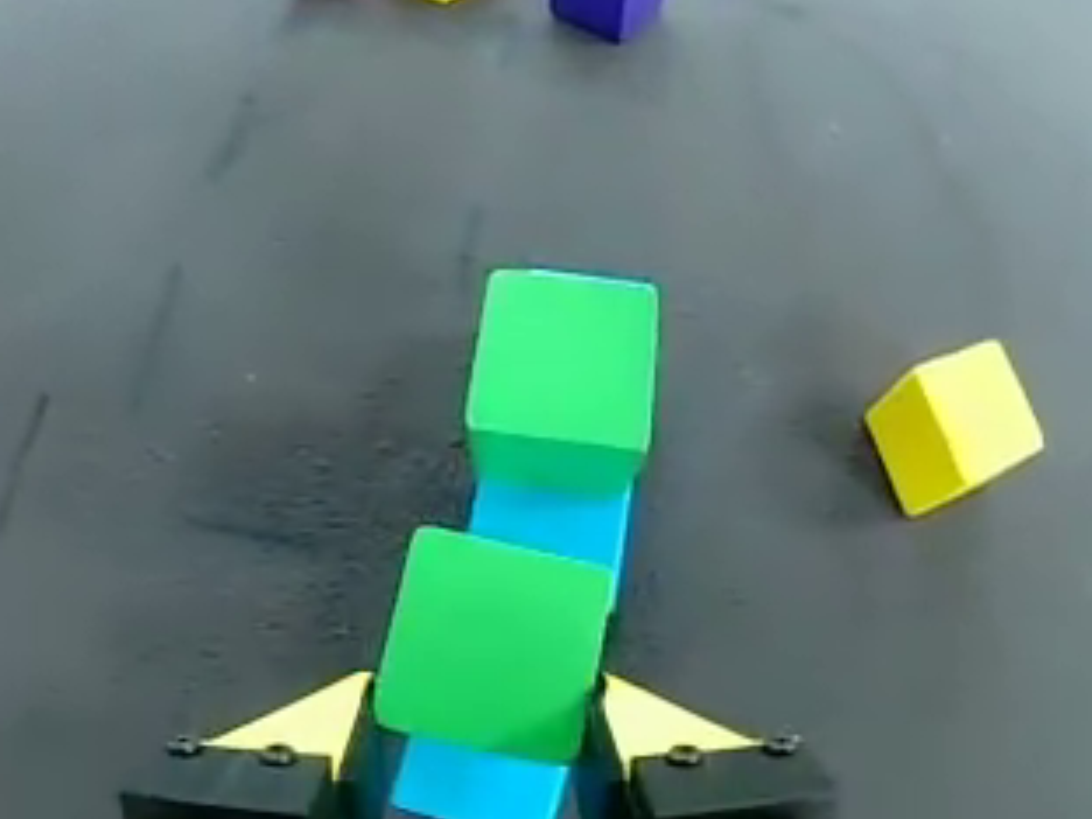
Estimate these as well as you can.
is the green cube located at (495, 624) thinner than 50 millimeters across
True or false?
True

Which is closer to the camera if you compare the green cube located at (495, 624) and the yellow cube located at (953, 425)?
green cube

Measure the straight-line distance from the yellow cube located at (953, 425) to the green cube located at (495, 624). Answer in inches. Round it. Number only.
5

